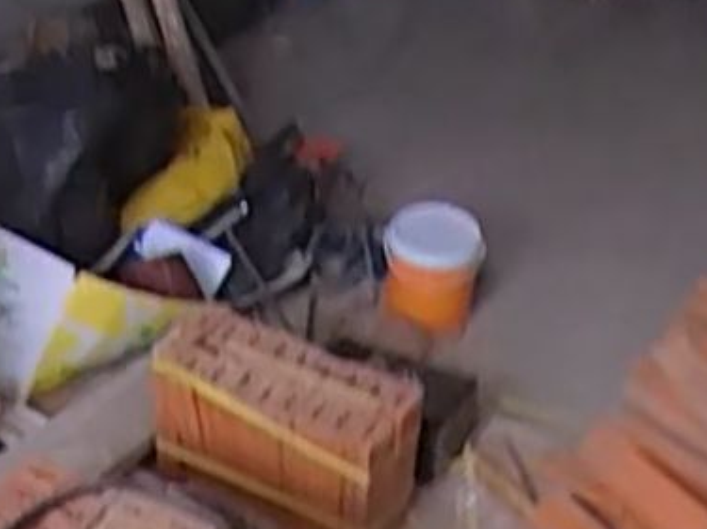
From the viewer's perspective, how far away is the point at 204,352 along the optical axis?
5.493 ft

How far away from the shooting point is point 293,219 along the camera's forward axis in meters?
2.092

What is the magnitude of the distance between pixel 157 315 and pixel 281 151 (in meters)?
0.462

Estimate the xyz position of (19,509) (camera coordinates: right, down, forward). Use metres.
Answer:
(-0.361, 0.268, 1.424)

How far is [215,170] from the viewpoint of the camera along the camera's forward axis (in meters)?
2.001

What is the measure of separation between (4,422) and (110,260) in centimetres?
30.8

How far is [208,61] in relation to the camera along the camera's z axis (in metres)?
2.316

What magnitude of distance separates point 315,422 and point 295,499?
0.393 ft

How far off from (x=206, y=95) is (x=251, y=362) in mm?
822

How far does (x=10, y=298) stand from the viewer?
5.714 feet

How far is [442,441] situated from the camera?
5.974 feet

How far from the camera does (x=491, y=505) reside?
68.39 inches

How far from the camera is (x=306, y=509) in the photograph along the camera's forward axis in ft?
5.450

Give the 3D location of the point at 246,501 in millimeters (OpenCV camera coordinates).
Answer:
(-139, 311, 1677)

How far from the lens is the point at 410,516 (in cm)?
171.4

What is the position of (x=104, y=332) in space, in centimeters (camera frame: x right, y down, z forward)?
(-33.7, 9.4, 179.1)

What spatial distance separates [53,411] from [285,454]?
38.6 centimetres
